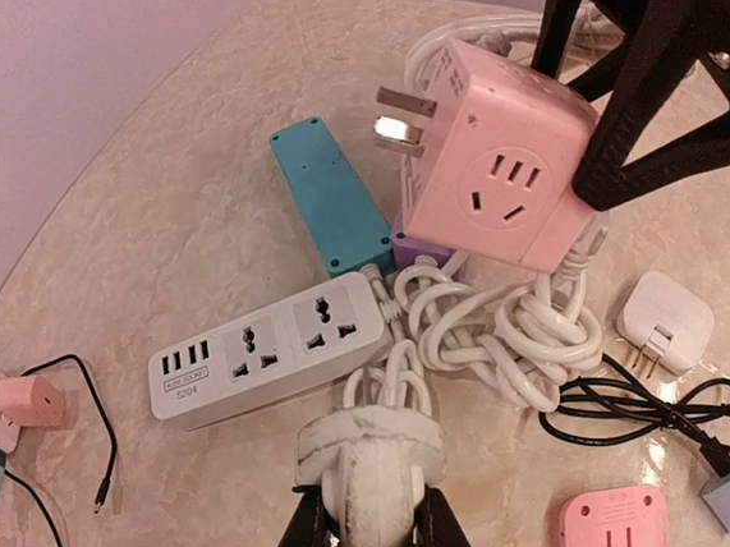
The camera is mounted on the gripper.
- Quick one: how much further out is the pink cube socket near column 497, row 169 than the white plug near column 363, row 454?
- By about 5.0 cm.
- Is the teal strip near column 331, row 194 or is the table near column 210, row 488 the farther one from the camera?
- The teal strip is farther.
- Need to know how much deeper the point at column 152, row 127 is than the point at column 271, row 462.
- Estimated 20.8 cm.
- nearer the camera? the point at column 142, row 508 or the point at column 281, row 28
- Pretty sure it's the point at column 142, row 508.
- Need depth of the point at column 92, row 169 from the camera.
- I'd estimate 45.3 cm.
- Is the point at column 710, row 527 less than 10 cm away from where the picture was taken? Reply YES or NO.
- NO
